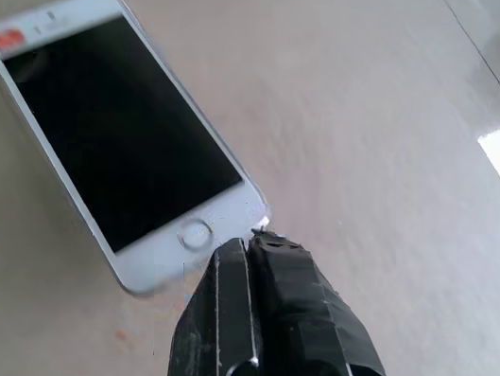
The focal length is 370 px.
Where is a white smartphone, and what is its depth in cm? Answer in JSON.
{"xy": [161, 190], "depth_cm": 12.5}
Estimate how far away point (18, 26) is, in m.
0.141
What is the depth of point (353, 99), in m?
0.159
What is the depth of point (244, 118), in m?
0.146
